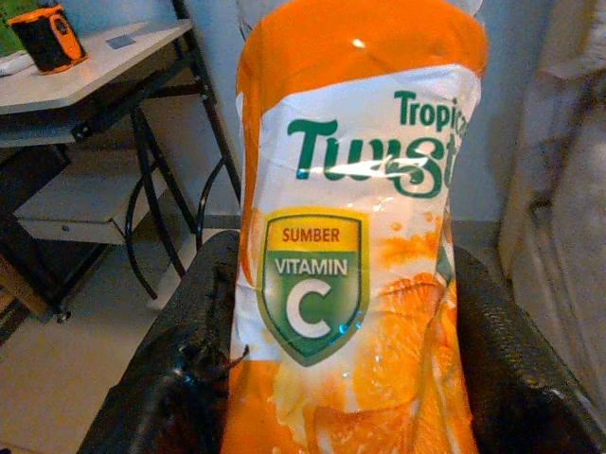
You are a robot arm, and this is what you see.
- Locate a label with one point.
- (350, 237)
